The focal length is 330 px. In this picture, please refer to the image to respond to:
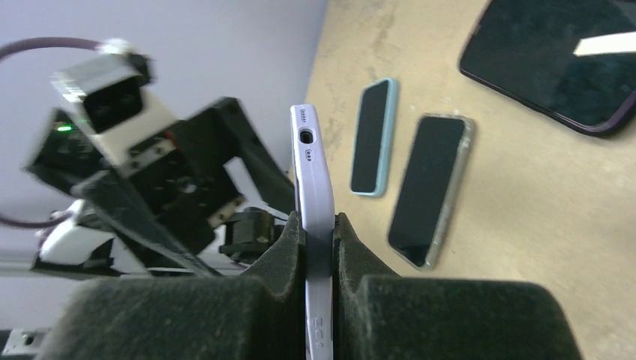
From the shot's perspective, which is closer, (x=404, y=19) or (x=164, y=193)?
(x=164, y=193)

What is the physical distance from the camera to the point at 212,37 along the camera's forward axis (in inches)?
26.22

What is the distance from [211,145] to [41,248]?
390mm

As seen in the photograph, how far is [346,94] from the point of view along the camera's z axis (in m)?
0.542

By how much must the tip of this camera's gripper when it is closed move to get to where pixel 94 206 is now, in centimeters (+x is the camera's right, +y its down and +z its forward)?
(-14.5, -0.2, 5.6)

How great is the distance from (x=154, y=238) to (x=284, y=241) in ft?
0.483

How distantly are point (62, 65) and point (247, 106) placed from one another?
1.143ft

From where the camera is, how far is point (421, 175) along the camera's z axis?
330 mm

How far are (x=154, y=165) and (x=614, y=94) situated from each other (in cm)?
30.4

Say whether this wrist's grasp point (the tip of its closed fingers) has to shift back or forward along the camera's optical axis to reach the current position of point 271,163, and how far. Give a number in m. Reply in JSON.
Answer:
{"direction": "forward", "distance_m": 0.118}

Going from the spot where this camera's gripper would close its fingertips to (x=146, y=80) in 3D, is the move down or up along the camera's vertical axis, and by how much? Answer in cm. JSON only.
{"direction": "up", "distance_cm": 8.7}

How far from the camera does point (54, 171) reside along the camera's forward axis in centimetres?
25.9

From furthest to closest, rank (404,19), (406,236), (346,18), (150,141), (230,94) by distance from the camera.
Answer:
(230,94), (346,18), (404,19), (406,236), (150,141)

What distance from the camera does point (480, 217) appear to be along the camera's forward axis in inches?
10.62

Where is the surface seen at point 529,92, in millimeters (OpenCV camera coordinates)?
(146, -66, 230)

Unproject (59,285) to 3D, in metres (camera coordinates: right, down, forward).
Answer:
(-0.716, 0.270, 0.870)

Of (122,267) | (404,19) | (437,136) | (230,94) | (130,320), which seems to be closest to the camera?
(130,320)

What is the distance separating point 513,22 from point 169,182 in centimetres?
29.7

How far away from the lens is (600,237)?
0.190 metres

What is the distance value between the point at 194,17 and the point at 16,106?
0.373m

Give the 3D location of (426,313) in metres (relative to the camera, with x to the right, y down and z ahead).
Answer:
(0.010, 0.013, 0.032)

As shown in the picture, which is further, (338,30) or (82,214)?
(338,30)

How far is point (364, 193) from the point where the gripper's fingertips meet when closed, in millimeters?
281

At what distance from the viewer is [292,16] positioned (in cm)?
70.0

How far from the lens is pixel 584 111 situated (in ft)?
0.642

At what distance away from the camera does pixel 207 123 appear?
262mm

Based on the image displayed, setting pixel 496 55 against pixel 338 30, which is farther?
pixel 338 30
